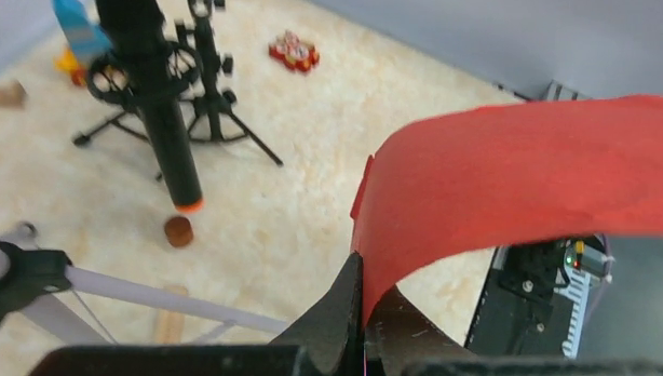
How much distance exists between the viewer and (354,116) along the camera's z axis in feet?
2.31

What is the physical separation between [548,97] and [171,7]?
64.3 cm

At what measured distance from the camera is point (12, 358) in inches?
18.94

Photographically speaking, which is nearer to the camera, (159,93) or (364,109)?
(159,93)

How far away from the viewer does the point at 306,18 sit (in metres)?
0.81

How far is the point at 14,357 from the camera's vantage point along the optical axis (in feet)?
1.58

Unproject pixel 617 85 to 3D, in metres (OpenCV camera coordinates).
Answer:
(0.472, -0.169, 0.740)

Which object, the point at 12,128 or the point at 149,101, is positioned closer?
the point at 149,101

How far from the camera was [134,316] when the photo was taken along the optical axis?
1.693 ft

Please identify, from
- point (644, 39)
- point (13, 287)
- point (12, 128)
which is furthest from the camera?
point (644, 39)

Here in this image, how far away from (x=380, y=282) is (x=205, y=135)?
1.875 feet

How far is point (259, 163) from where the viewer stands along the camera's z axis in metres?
0.64

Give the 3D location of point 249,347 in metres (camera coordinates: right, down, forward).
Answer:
(-0.006, 0.012, 0.035)

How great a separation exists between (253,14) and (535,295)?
616 mm

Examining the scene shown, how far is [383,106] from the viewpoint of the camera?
2.369ft

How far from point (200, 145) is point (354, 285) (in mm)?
568

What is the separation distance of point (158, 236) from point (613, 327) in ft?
1.92

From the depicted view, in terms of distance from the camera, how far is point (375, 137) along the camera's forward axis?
688mm

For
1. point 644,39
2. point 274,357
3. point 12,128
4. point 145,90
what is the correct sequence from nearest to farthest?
point 274,357 < point 145,90 < point 12,128 < point 644,39

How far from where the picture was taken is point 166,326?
0.51 meters

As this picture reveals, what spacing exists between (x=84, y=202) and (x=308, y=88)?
34.3cm

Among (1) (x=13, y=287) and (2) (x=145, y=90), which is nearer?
(1) (x=13, y=287)

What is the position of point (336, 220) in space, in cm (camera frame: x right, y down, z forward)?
(0.7, 4.3, 60.6)
